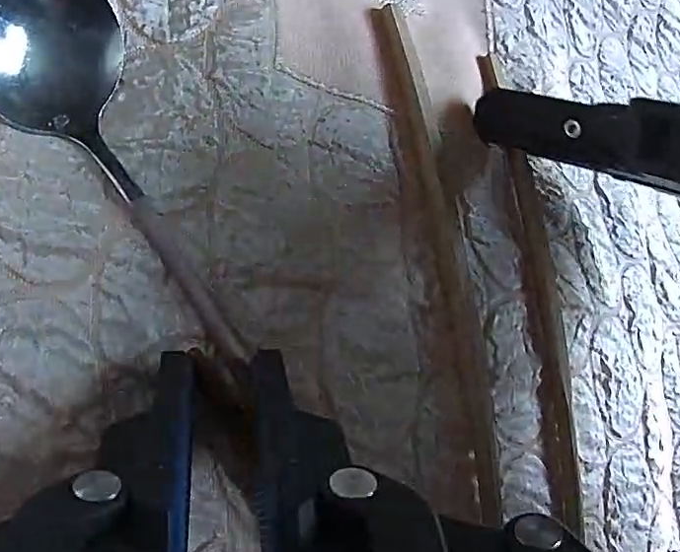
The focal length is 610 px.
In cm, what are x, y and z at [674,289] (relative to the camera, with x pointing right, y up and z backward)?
(15.5, -1.0, -24.9)

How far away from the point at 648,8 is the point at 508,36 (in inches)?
5.11

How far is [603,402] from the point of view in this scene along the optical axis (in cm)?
20.1

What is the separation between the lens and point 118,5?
0.138 meters

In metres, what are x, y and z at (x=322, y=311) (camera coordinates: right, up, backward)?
(-0.004, -0.009, -0.147)

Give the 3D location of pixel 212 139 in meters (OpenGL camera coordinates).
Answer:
(-0.031, 0.033, -0.143)

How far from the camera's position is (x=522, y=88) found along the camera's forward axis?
22.2 centimetres

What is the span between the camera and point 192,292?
13.1cm

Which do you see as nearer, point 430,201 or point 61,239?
point 61,239

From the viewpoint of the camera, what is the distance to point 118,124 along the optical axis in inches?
5.18

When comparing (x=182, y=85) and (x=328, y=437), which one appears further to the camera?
(x=182, y=85)

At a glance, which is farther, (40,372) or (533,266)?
(533,266)

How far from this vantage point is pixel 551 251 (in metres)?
0.204

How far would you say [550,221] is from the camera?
0.684ft

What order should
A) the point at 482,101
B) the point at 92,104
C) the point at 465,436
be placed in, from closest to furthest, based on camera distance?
the point at 92,104, the point at 465,436, the point at 482,101

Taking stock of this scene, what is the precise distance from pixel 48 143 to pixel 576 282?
177mm

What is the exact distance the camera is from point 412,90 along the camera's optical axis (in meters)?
0.183

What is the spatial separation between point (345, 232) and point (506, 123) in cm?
7.0

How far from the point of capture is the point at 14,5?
11.1 cm

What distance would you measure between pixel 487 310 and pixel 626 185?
0.119 metres

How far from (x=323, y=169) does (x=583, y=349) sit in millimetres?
115

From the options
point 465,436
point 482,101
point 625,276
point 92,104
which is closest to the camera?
point 92,104

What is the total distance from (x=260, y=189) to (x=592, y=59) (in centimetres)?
20.1
